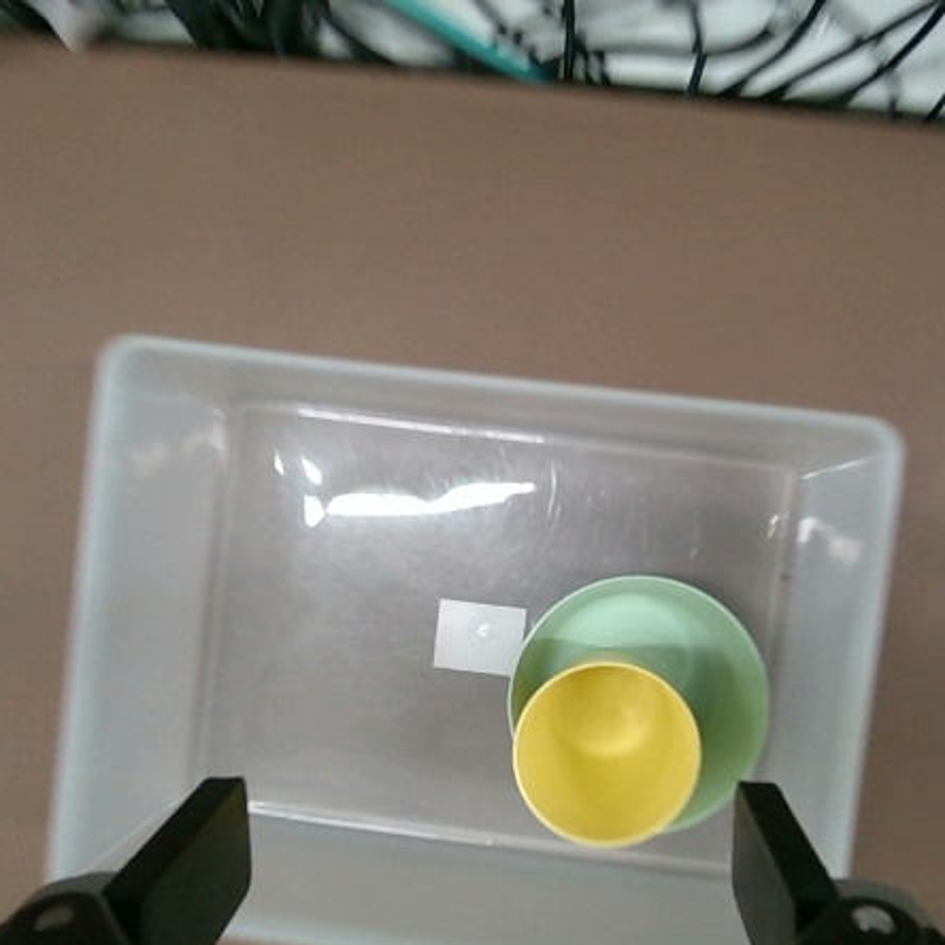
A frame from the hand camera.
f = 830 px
Question: how much left or right till im lined up with the bowl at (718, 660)
(in inches) Digits only. Use signs: + is right.
Answer: 4

Question: Is the target, the white label, left or right of where the fingers are?
Answer: left

Question: how much further does the gripper need to advance to be level with the bowl
(in inches) Digits only.
Answer: 9

Question: Which direction, left or right, aligns the end effector with the cup?
Answer: right

